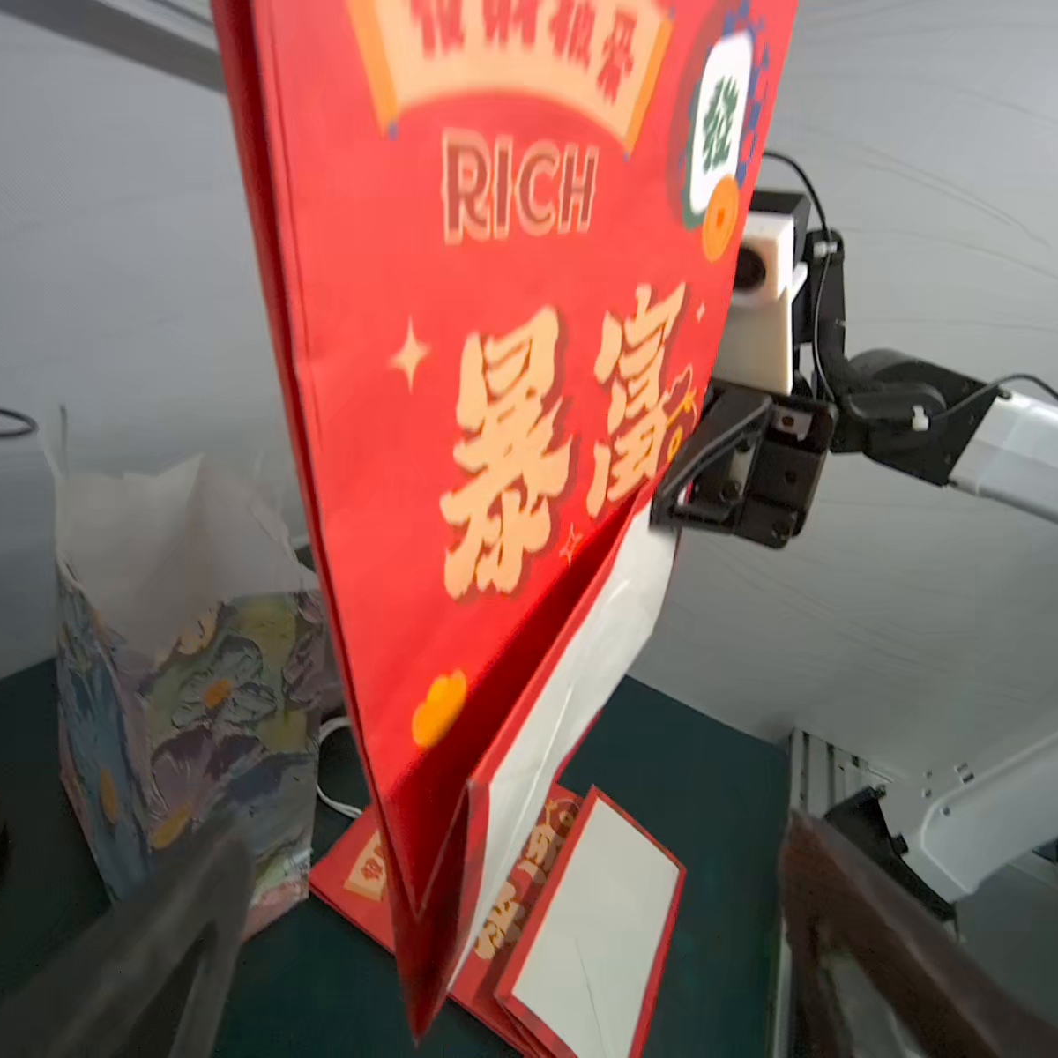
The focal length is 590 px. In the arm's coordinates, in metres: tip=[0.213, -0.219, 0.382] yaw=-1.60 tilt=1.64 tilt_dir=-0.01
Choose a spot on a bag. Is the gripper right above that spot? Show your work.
Bag: pixel (502, 367)
Where the gripper would land: below the image
Error right in the image: about -0.015 m
Error up in the image: about 0.031 m
Image right, in the arm's axes = (cos(yaw), sin(yaw)) = (cos(-1.60), sin(-1.60)) = (-0.029, -1.000)
Image up, in the arm's axes = (-sin(yaw), cos(yaw)) = (1.000, -0.029)
Move = error right * image right + error up * image up = -0.015 * (-0.029, -1.000) + 0.031 * (1.000, -0.029) = (0.031, 0.014) m
Target = tip + move = (0.213, -0.219) + (0.031, 0.014) = (0.244, -0.205) m
Length of the move = sqrt(0.031^2 + 0.014^2) = 0.034 m
Lined up (within 0.02 m)? 0.034 >= 0.02, so no
